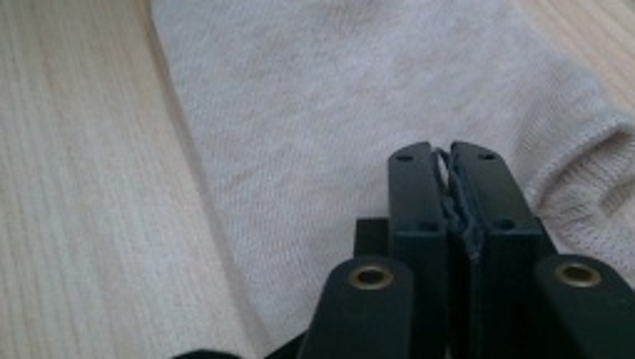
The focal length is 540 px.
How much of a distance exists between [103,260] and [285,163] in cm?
4.5

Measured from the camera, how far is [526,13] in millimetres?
131

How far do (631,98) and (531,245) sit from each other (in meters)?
0.076

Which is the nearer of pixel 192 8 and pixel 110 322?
pixel 110 322

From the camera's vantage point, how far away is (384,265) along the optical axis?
0.221 feet

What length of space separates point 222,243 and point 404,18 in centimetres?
6.4

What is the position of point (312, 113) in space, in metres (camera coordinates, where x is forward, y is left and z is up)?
(0.113, 0.001, 0.014)

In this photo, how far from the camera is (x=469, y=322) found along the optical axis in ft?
0.234

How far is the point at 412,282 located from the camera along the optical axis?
0.208 feet

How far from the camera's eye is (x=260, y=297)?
0.347ft

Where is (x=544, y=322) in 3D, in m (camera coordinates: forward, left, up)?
(0.059, -0.026, -0.016)

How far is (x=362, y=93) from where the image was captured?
0.113 m

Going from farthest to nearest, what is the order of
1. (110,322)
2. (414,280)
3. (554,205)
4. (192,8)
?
1. (192,8)
2. (110,322)
3. (554,205)
4. (414,280)

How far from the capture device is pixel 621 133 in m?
0.091

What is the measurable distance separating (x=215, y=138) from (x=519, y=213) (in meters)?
0.079

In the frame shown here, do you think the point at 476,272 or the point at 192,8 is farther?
the point at 192,8

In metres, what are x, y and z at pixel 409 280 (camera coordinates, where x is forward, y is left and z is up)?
(0.064, -0.011, -0.012)

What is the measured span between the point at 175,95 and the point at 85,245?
1.55 inches

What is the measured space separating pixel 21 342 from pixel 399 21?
10.3 centimetres

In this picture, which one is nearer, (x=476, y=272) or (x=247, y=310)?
(x=476, y=272)

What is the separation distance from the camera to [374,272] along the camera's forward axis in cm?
6.7

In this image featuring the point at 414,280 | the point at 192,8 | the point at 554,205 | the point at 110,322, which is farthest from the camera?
the point at 192,8

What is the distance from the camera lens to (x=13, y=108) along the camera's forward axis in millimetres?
141
